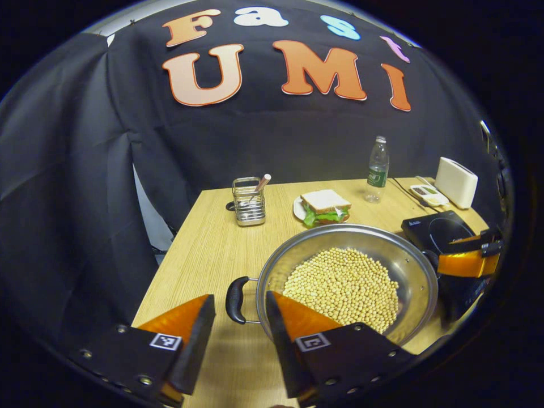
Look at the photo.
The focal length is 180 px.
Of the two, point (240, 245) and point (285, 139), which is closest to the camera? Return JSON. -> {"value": "point (240, 245)"}
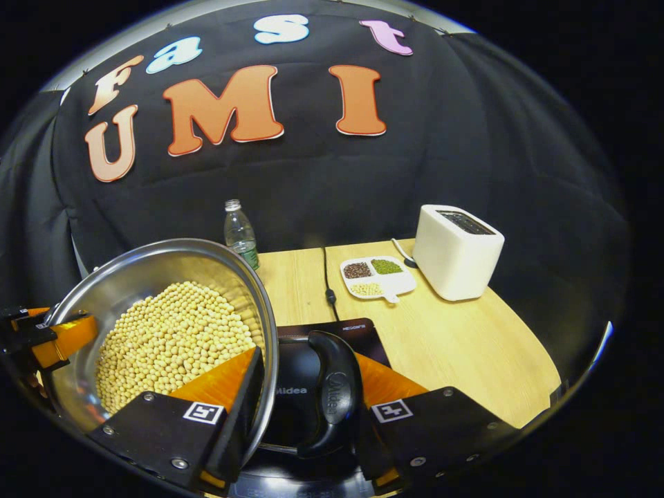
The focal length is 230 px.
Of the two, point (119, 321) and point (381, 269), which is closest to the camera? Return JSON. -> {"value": "point (119, 321)"}
